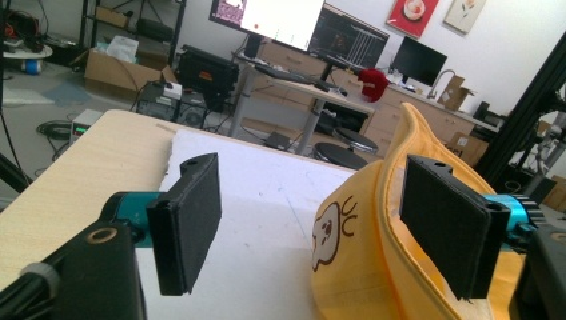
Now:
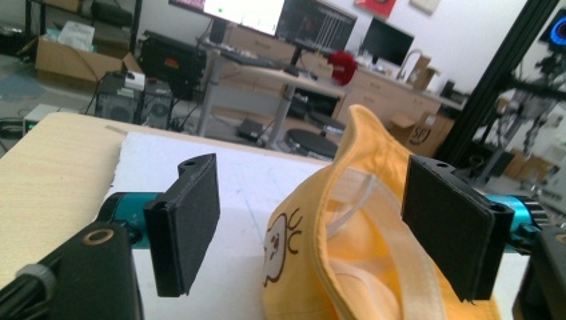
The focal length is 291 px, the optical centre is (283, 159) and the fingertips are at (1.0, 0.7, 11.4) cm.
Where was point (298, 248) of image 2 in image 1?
[353, 231]
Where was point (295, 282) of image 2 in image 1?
[351, 261]
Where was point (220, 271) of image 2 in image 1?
[267, 257]
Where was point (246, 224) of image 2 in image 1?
[289, 219]
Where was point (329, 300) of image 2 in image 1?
[389, 276]
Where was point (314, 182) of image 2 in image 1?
[366, 174]
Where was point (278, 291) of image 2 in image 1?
[331, 272]
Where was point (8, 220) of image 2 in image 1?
[80, 196]
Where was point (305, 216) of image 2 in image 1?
[359, 202]
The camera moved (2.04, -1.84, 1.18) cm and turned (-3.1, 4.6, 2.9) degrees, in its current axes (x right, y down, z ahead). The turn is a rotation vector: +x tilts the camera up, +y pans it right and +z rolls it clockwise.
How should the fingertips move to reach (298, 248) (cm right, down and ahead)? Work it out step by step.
Same point in image 1: (353, 231)
Lens distortion: small
Without the rotation = (353, 231) rotated by (3.1, -4.6, -2.9) degrees = (331, 211)
Disparity in y = 211 - 248 = -37 px
Pixels from centre = 211 - 159 = 52 px
Depth = (focal length * move down - pixels from centre * move ahead) / disparity = (291 * (-1.84) - 52 * 1.18) / (-37) = (-535.44 - 61.36) / (-37) = -596.8 / (-37) = 16.1 cm
Right of the camera = (x - centre x) * depth / focal length = (298 - 283) * 16.1 / 291 = 0.8 cm
Down from the camera = (y - centre y) * depth / focal length = (248 - 159) * 16.1 / 291 = 4.9 cm
From the fingertips = (right, down, depth) - fingertips = (0.8, 4.9, 16.1) - (1.0, 0.7, 11.4) = (-0.2, 4.2, 4.7) cm
Between the fingers? no
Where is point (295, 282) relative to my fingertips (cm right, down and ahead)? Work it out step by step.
Same point in image 1: (351, 261)
Lens distortion: small
Without the rotation = (351, 261) rotated by (3.1, -4.6, -2.9) degrees = (330, 239)
Disparity in y = 239 - 282 = -43 px
Pixels from centre = 239 - 159 = 80 px
Depth = (focal length * move down - pixels from centre * move ahead) / disparity = (291 * (-1.84) - 80 * 1.18) / (-43) = (-535.44 - 94.4) / (-43) = -629.84 / (-43) = 14.6 cm
Right of the camera = (x - centre x) * depth / focal length = (295 - 283) * 14.6 / 291 = 0.6 cm
Down from the camera = (y - centre y) * depth / focal length = (282 - 159) * 14.6 / 291 = 6.2 cm
From the fingertips = (right, down, depth) - fingertips = (0.6, 6.2, 14.6) - (1.0, 0.7, 11.4) = (-0.4, 5.5, 3.2) cm
Between the fingers? no
